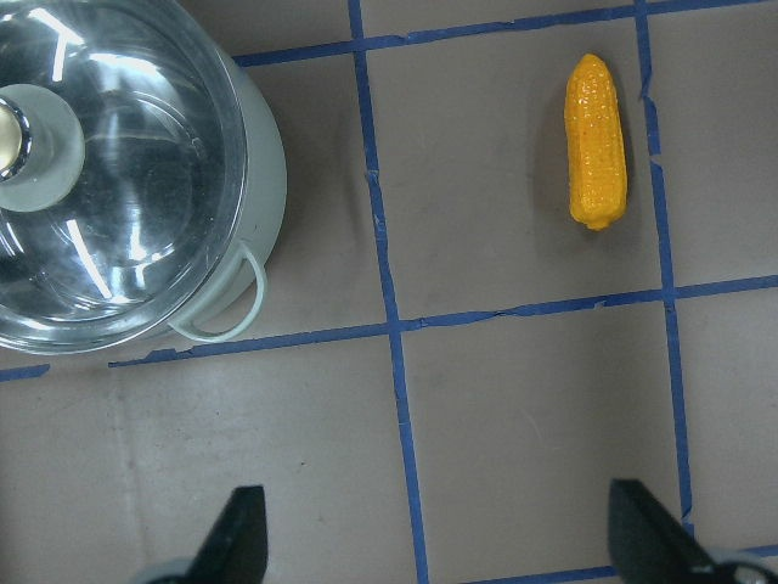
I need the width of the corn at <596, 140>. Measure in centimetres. ~4.3 cm
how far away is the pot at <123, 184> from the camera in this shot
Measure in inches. ~14.6 in
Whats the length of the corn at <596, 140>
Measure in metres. ~0.139 m
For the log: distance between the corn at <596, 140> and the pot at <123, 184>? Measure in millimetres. ~345 mm
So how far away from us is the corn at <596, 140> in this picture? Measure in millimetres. ~438 mm
